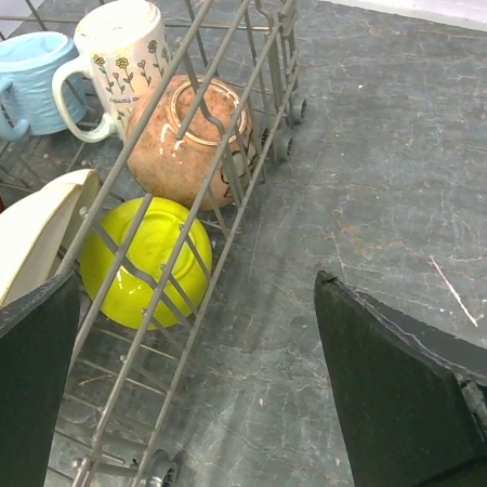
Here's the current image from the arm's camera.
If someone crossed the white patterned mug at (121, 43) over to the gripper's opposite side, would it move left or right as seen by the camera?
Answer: right
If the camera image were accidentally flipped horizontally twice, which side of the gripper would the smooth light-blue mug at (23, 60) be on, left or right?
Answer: left
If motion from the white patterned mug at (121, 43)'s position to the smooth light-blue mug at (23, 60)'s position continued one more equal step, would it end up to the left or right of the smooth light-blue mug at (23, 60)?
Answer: left
